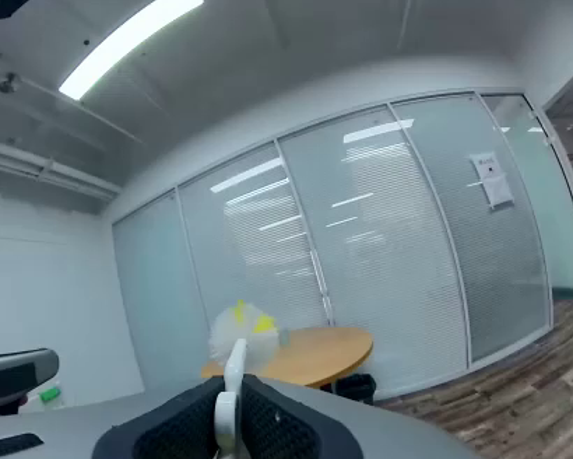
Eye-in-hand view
[request] the depth at point [424, 330], in cm?
[reply] It's roughly 147 centimeters from the lens.
[request] distance from camera to point [414, 227], in cm?
[reply] Point [414, 227] sits about 165 centimeters away.
[request] How distant is point [345, 325] from point [414, 227], in cm?
[reply] About 93 centimeters apart.
[request] How far off is point [319, 364] from whoever took this picture, in cm?
[reply] 81 centimeters or so.
[request] I'd like the distance from the camera to point [120, 342]. Measure in cm.
[reply] Around 164 centimeters.
